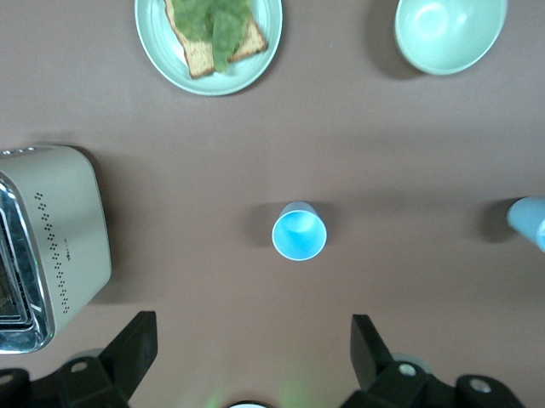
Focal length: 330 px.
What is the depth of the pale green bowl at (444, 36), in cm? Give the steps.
True span ≈ 12.7 cm
Edge pixels: (396, 37), (496, 37)
Apparent span = 496 − 396 = 100 px
Distance = focal length × true span ÷ apparent span = 330 × 12.7 ÷ 100 = 41.9 cm
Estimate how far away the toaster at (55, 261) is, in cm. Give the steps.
True span ≈ 26.2 cm
Edge pixels: (55, 145), (55, 335)
Apparent span = 335 − 145 = 190 px
Distance = focal length × true span ÷ apparent span = 330 × 26.2 ÷ 190 = 45.5 cm
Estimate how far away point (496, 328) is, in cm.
60.9
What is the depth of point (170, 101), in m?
0.50
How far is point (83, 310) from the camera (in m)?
0.61
